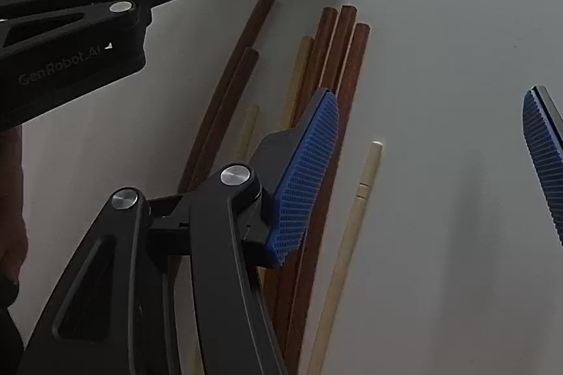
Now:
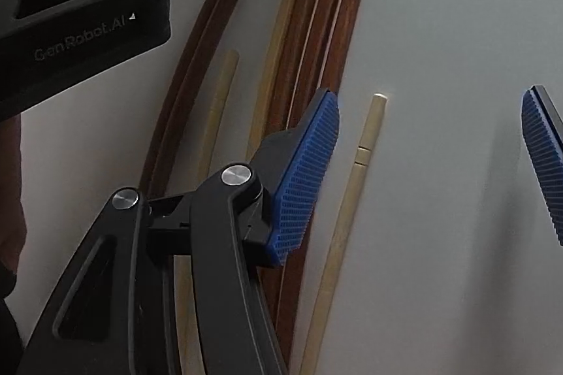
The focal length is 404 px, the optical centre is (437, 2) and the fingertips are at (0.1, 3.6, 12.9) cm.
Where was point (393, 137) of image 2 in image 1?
[390, 179]
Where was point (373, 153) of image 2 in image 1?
[371, 189]
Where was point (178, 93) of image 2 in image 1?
[206, 139]
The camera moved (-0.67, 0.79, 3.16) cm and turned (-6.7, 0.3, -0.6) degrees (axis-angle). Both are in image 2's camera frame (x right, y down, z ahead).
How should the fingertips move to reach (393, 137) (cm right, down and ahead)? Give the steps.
In image 1: (390, 179)
Lens distortion: too large to triangulate
Depth by eye ~ 13.1 cm
Right of the camera ~ -1.5 cm
Down from the camera ~ 4.6 cm
From the fingertips = (right, down, depth) - fingertips = (-1.5, 4.6, 13.1) - (0.1, 3.6, 12.9) = (-1.6, 1.0, 0.2) cm
Would the fingertips close on that exact spot? yes
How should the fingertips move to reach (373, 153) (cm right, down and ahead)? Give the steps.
In image 1: (371, 189)
Lens distortion: too large to triangulate
Depth by eye ~ 12.9 cm
Right of the camera ~ -2.2 cm
Down from the camera ~ 5.1 cm
From the fingertips = (right, down, depth) - fingertips = (-2.2, 5.1, 12.9) - (0.1, 3.6, 12.9) = (-2.3, 1.5, 0.0) cm
Would the fingertips close on that exact spot? maybe
